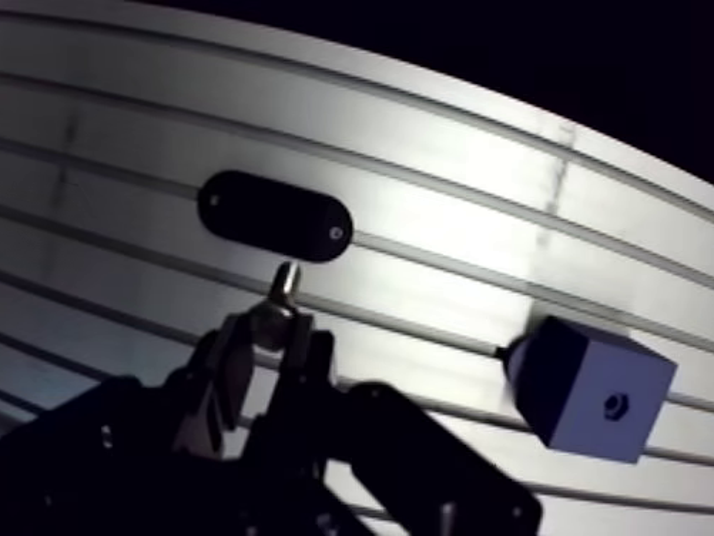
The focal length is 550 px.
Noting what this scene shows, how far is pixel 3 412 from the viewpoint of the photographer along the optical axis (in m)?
0.374

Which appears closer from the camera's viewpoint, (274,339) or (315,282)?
(274,339)

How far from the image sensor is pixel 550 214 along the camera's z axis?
1.197ft

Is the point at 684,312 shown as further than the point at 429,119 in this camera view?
Yes

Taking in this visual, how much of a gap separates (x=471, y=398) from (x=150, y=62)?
330 millimetres

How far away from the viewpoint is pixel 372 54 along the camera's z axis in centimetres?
34.6

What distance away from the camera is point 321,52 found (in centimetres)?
34.6

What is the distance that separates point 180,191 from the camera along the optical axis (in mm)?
359

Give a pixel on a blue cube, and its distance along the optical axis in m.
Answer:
[593, 387], 0.309 m

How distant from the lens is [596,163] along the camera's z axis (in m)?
0.365

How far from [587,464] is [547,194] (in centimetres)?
21.8

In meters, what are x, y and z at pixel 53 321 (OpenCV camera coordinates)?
(-0.229, 0.039, 0.365)

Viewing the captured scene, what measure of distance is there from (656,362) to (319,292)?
229 millimetres

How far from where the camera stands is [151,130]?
349mm

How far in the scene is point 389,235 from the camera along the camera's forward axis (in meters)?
0.362

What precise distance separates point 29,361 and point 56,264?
3.31 inches

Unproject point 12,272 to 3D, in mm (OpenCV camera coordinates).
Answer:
(-265, 2, 358)
